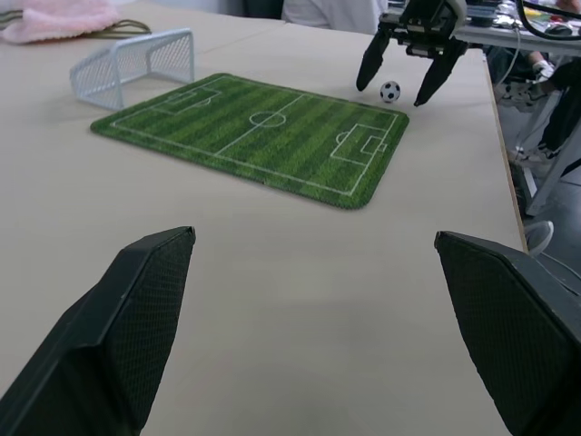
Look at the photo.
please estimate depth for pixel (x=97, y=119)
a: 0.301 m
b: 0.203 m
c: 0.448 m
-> a
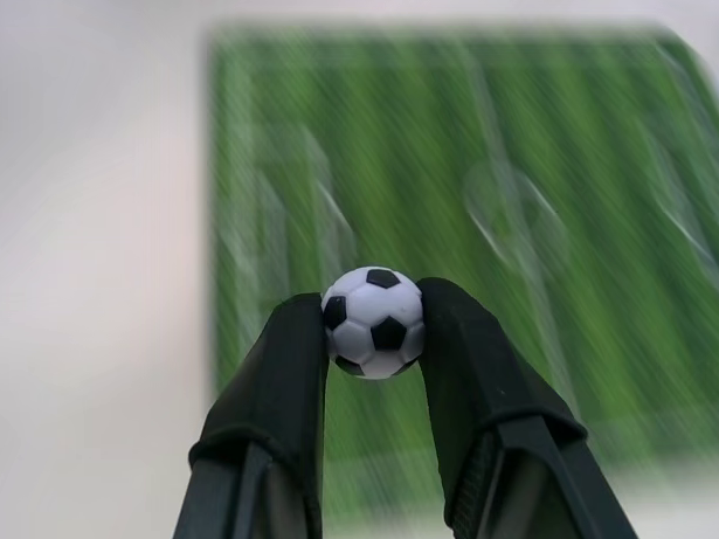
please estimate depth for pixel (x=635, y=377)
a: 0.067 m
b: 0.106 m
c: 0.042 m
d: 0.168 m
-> d
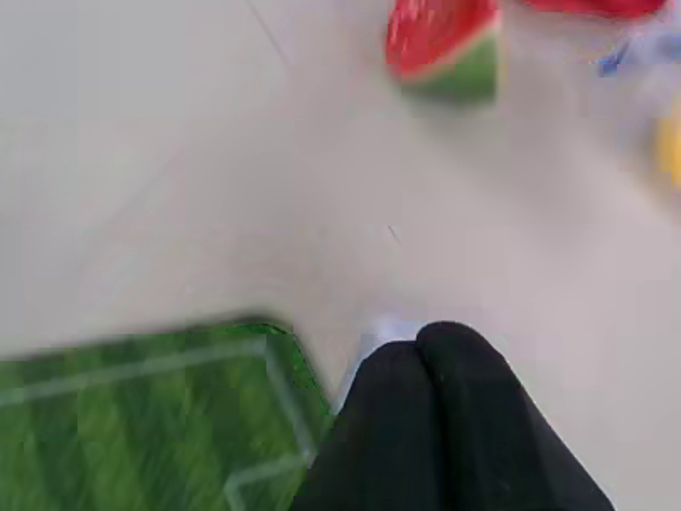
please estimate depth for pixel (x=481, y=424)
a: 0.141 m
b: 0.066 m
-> b
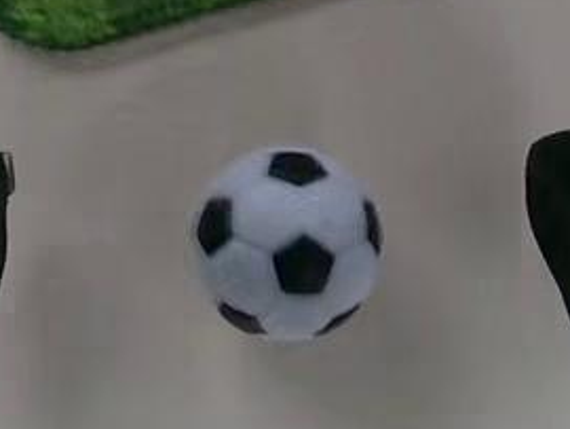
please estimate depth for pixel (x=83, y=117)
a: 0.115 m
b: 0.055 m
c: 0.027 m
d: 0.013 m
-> a
